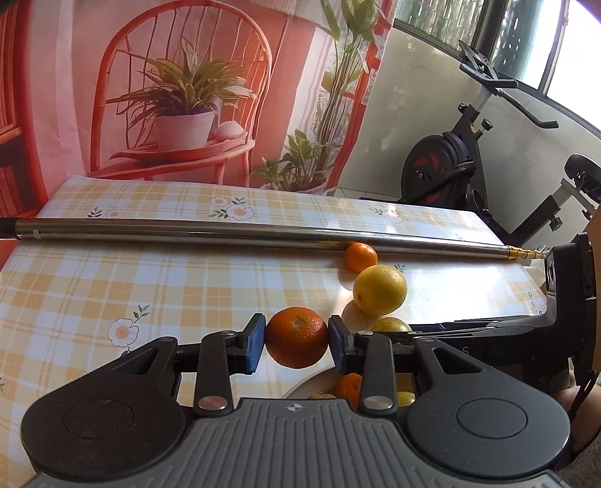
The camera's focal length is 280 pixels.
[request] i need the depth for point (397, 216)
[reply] 494 mm.
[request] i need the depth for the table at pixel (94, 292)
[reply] 234 mm.
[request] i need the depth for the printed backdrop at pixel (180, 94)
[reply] 463 mm.
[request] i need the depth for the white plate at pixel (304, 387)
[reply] 198 mm.
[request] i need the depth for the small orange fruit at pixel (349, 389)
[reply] 197 mm.
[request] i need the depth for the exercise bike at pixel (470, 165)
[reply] 998 mm.
